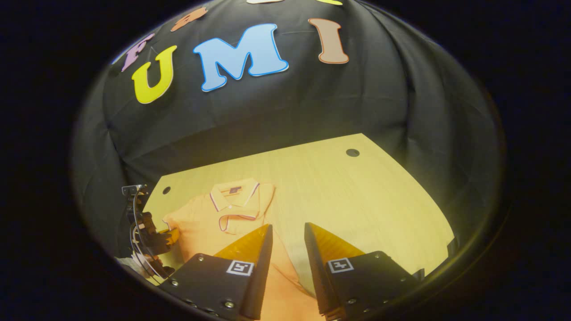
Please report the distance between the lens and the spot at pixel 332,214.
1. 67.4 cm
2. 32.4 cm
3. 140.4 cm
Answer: 2. 32.4 cm
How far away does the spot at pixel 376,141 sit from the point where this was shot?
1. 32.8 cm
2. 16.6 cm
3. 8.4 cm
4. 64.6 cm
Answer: 4. 64.6 cm
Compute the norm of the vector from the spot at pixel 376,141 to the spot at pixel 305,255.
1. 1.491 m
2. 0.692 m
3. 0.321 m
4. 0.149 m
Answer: 2. 0.692 m
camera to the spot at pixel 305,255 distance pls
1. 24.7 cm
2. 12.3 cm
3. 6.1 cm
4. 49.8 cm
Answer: 1. 24.7 cm
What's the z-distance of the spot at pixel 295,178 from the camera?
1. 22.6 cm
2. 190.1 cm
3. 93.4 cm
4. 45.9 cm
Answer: 4. 45.9 cm
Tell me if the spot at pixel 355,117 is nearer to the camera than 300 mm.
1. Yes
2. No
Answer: 2. No
